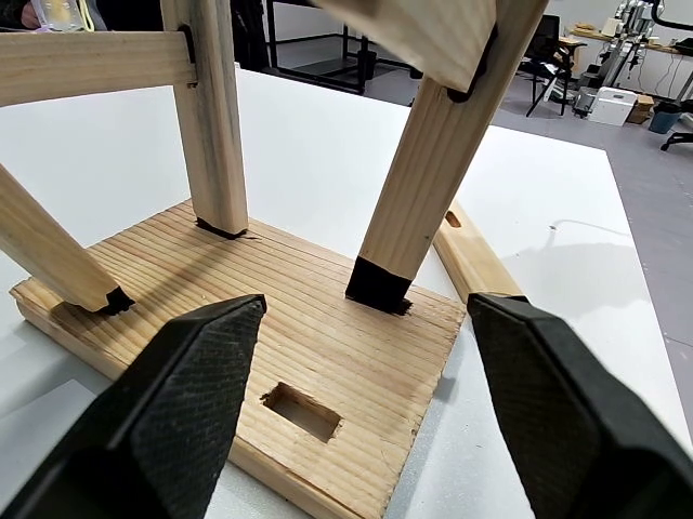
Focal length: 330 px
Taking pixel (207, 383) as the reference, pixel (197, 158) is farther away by 14.4 centimetres.
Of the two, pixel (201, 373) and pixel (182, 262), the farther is pixel (182, 262).
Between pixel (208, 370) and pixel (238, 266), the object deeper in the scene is pixel (238, 266).
